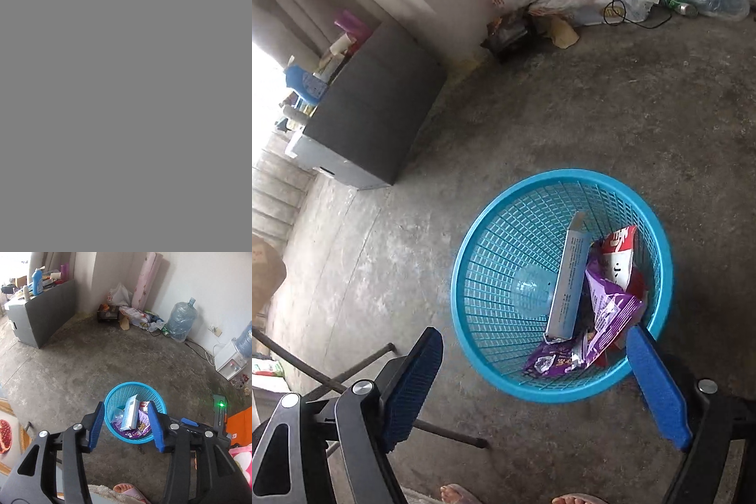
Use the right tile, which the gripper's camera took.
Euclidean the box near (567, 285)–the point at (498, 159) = 46.1 cm
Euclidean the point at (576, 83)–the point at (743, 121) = 42.4 cm
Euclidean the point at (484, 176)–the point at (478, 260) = 38.4 cm
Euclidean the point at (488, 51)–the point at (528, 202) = 95.5 cm
